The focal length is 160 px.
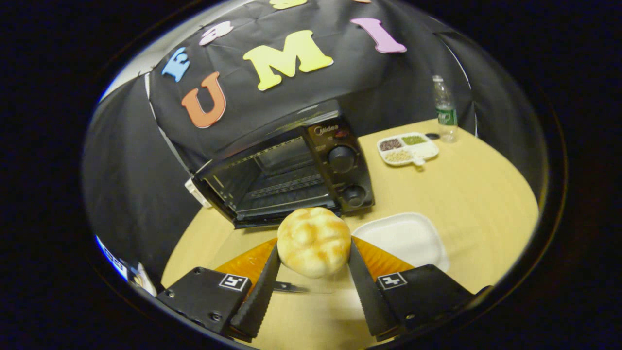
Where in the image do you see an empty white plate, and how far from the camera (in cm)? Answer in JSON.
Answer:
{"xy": [405, 236], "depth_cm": 20.5}

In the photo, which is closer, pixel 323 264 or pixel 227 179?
pixel 323 264

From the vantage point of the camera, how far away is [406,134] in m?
0.417

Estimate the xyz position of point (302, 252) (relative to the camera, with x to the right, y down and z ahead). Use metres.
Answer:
(-0.008, 0.064, 0.106)

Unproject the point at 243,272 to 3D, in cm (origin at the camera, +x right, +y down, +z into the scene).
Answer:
(-4.5, 7.0, 7.6)

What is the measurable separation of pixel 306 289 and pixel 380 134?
57.5 centimetres

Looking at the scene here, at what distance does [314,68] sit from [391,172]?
546 millimetres

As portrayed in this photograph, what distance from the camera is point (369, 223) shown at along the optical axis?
0.250 meters

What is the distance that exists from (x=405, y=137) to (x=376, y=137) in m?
0.116

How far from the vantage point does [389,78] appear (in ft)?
1.481

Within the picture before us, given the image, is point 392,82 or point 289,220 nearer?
point 289,220

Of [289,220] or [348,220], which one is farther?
[348,220]

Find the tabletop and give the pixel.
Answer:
(486, 194)

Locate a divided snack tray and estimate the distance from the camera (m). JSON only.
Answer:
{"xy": [407, 148], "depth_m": 0.362}

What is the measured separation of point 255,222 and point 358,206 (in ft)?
0.721

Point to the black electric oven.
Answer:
(287, 170)

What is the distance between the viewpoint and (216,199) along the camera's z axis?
303 millimetres

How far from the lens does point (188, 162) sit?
76.4 centimetres

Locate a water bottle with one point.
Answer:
[445,111]

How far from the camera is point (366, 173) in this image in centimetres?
21.9

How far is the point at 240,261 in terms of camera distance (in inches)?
3.57

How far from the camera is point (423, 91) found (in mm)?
445
